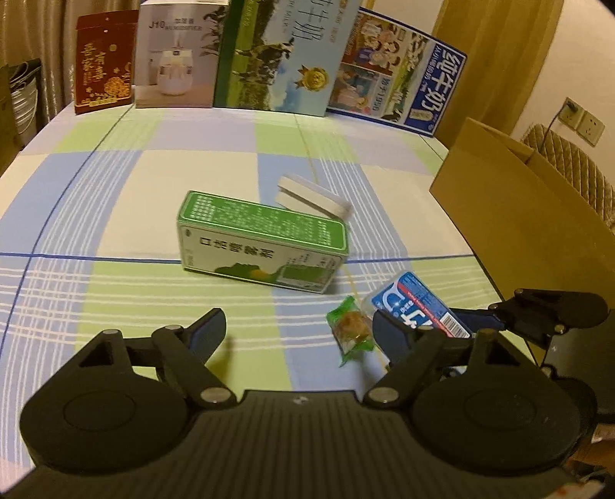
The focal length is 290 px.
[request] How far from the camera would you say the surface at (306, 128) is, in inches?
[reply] 17.1 inches.
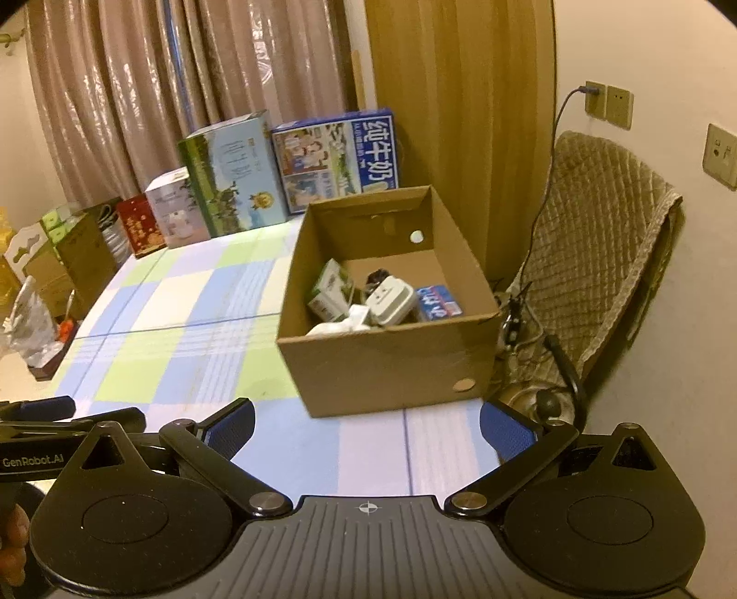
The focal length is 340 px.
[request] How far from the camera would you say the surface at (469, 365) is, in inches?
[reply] 13.5 inches.
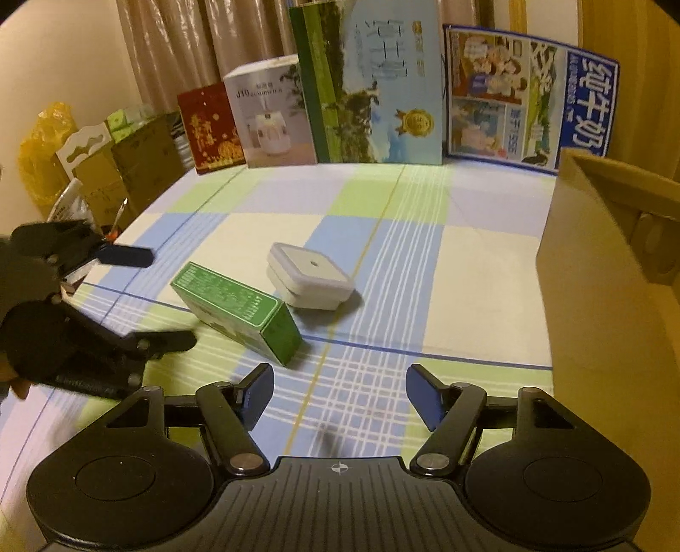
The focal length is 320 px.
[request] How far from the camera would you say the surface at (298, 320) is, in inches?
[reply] 10.9 inches.
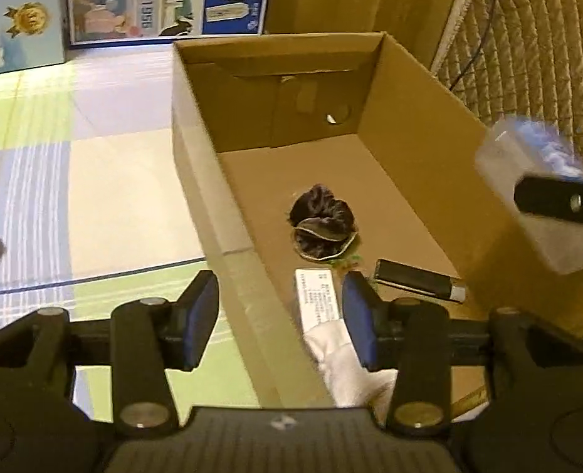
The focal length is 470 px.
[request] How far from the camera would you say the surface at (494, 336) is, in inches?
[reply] 3.6 inches.
